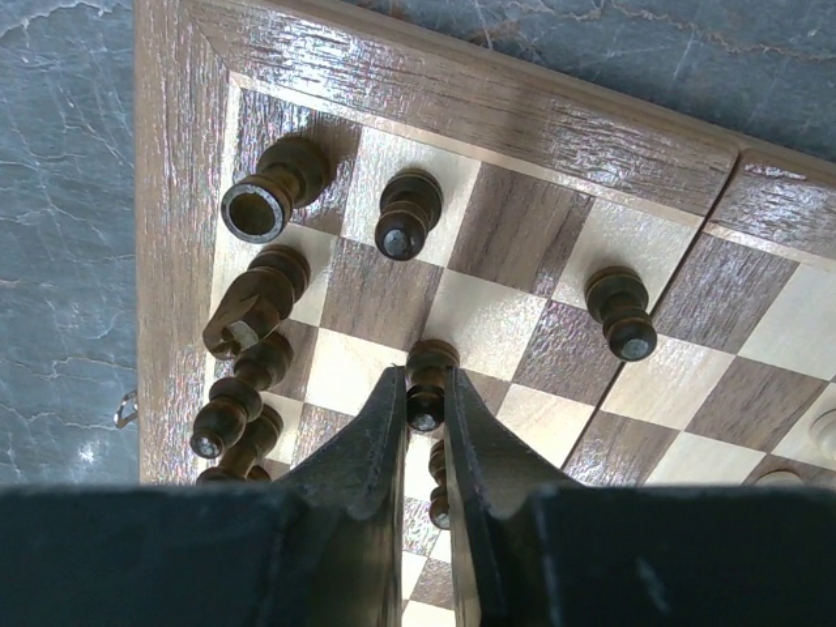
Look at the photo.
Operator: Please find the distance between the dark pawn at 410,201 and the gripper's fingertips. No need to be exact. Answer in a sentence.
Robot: The dark pawn at 410,201 is located 2 inches from the end effector's fingertips.
